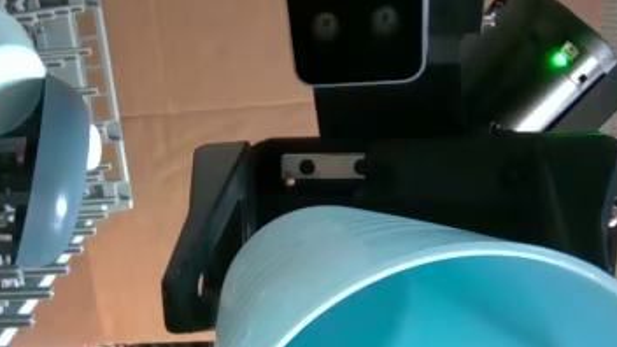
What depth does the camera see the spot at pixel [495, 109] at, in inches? 10in.
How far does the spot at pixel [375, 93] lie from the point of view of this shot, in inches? 8in.
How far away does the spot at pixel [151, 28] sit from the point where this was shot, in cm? 81cm.
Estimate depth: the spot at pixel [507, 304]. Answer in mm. 121mm.
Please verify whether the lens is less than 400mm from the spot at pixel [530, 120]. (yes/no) Yes.
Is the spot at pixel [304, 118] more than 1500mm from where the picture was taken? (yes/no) No.
